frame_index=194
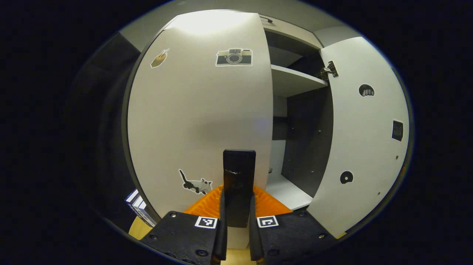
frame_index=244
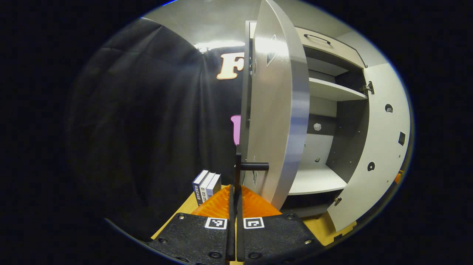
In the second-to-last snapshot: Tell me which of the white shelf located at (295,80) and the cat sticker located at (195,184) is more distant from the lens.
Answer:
the white shelf
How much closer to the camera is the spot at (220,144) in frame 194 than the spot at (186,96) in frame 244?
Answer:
20.7 inches
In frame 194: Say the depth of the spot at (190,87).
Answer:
5.3 inches
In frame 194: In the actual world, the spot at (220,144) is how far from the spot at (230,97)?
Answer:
2.6 inches
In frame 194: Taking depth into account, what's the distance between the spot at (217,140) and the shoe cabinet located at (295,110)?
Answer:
15.4 inches
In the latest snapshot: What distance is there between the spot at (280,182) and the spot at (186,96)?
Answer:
29.4 inches
